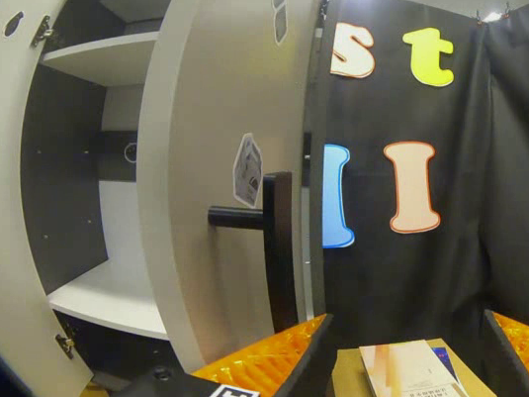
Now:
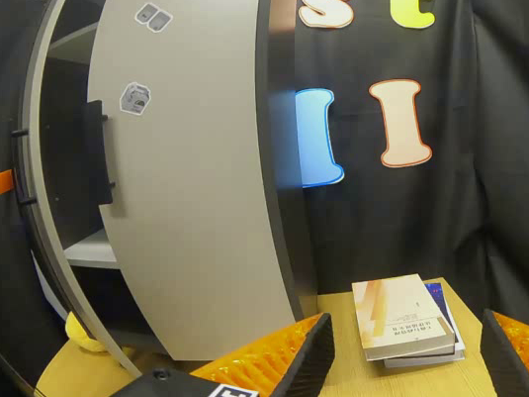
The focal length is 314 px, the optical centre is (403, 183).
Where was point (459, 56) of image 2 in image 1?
[472, 120]
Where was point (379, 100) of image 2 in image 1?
[392, 162]
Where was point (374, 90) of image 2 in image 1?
[388, 151]
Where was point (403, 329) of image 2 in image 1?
[421, 395]
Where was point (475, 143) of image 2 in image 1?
[480, 209]
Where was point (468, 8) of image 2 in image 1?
[486, 68]
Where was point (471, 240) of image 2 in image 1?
[468, 303]
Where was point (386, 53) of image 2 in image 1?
[402, 111]
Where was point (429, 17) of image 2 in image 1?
[448, 75]
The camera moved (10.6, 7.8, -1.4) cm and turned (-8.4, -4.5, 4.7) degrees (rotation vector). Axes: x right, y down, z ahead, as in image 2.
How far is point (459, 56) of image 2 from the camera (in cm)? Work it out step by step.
Match in image 1: (472, 120)
Lens distortion: too large to triangulate
Depth ≈ 103.2 cm
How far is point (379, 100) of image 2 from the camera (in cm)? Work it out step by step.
Match in image 1: (392, 162)
Lens distortion: too large to triangulate
Depth ≈ 92.9 cm
